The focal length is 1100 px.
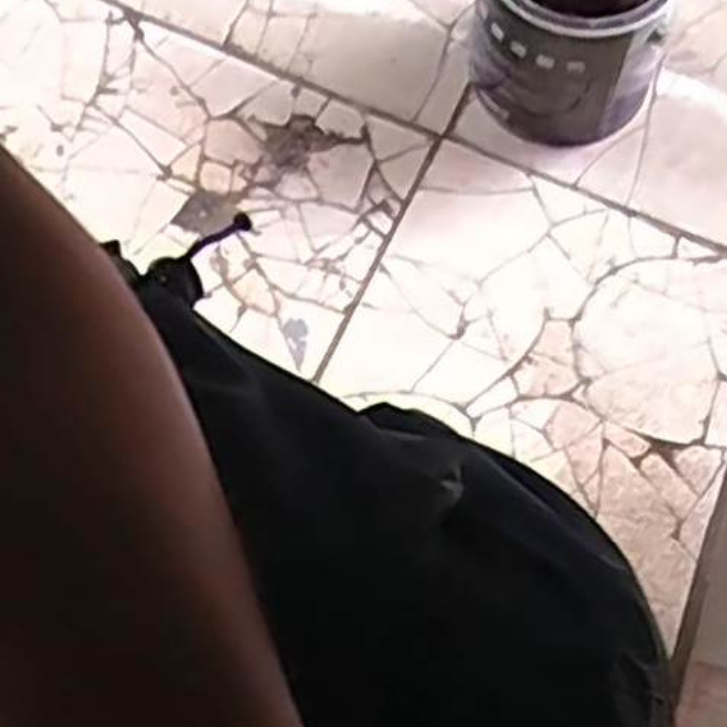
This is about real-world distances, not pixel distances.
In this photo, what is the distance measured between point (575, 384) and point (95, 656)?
0.621m

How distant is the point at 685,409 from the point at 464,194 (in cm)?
23.4

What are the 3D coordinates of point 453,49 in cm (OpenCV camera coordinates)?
(7.1, -24.6, 85.2)

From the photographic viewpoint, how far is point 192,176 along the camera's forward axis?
86.5cm

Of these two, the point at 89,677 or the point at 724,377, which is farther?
the point at 724,377

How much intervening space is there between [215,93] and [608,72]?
1.015ft

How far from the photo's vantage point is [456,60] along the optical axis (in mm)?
848

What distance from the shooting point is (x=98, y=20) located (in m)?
0.890

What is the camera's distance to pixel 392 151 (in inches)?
33.48

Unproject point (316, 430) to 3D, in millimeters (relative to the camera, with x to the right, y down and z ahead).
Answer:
(-14, 20, 324)

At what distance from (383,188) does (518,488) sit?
52.5 cm

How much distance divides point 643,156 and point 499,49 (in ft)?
0.456

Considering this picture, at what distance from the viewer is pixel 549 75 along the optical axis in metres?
0.750

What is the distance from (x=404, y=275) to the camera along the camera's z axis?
832mm

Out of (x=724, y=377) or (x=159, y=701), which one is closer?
(x=159, y=701)

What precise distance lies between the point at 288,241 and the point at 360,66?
0.523ft

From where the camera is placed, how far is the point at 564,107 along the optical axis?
0.797 m

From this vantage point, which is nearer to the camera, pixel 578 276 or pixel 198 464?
pixel 198 464

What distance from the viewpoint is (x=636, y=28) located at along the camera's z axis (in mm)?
714

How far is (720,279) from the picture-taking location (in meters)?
0.820

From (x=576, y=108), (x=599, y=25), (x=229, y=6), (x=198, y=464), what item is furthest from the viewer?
(x=229, y=6)

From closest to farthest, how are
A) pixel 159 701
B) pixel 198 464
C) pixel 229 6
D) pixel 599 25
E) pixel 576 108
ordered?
pixel 159 701
pixel 198 464
pixel 599 25
pixel 576 108
pixel 229 6

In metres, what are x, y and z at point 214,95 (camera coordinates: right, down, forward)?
(-0.117, -0.212, 0.870)
